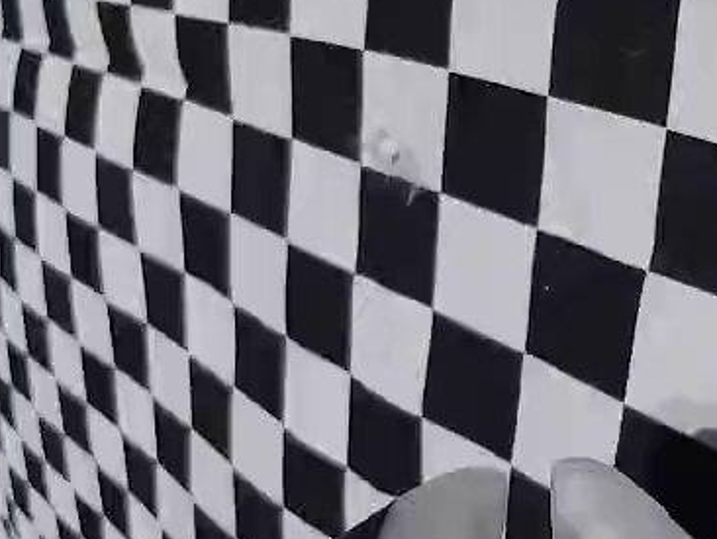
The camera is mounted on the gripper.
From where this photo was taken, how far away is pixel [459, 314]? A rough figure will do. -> 171 millimetres.
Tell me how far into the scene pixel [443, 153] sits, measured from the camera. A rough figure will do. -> 166 millimetres.
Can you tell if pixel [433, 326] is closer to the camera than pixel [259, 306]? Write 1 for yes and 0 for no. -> 1
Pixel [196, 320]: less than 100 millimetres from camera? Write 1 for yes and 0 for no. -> 0
